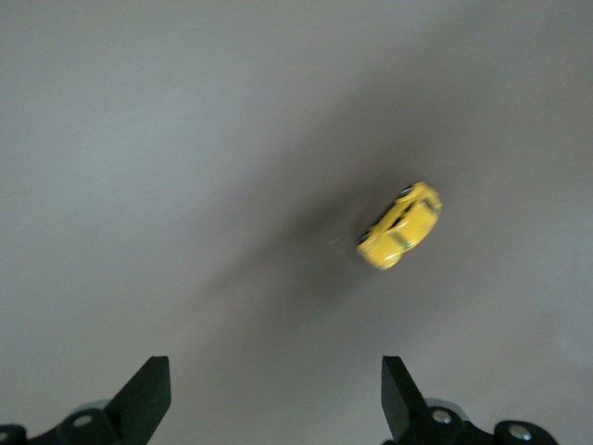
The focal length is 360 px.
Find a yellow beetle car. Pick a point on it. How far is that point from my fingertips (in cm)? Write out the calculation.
Where the fingertips would meet: pixel (276, 362), depth ~ 16.4 cm
Yellow beetle car: pixel (400, 225), depth ~ 38.9 cm
Forward = object depth - fingertip depth = 38.9 - 16.4 = 22.5 cm
Right of the fingertips ~ 12.0 cm
Down from the fingertips ~ -6.3 cm
Distance = sqrt(forward**2 + right**2 + down**2) = sqrt(22.5**2 + 12.0**2 + (-6.3)**2) = 26.3 cm
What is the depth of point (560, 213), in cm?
45.6
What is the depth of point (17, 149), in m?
0.317
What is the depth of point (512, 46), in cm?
39.6
